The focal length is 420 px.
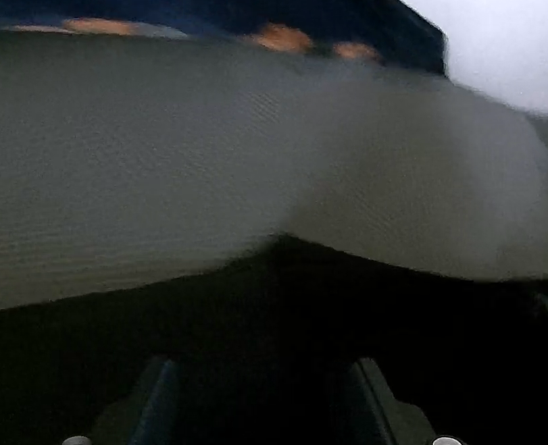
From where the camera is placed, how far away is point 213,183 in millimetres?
294

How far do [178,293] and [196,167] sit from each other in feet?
0.363

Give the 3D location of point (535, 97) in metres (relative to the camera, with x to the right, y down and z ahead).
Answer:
(0.530, -0.264, 0.703)

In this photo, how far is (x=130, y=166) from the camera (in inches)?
10.99

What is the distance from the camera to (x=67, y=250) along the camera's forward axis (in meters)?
0.226

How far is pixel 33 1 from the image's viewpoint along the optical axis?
1.005 feet

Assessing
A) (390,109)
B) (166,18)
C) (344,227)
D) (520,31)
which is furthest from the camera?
(520,31)

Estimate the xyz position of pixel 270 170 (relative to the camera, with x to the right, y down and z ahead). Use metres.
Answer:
(-0.002, -0.040, 0.320)

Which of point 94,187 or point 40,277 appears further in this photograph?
point 94,187

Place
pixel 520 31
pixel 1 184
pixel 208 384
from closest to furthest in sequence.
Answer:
1. pixel 208 384
2. pixel 1 184
3. pixel 520 31

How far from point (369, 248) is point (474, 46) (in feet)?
1.647

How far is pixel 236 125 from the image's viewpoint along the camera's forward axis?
33.9 cm

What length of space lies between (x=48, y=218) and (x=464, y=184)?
382mm

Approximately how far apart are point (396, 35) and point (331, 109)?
17.1 centimetres

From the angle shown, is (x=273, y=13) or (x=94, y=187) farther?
(x=273, y=13)

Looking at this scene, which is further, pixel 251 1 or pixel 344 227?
pixel 251 1

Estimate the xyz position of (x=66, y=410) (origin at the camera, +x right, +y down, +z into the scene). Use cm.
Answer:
(-9.7, 8.6, 16.3)

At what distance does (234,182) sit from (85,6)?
23.6 centimetres

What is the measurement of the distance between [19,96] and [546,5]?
2.543ft

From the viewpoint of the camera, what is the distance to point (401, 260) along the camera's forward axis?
1.009ft

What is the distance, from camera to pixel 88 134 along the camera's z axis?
0.286 m

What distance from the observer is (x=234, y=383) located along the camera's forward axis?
20.0cm

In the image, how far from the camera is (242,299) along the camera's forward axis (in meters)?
0.232
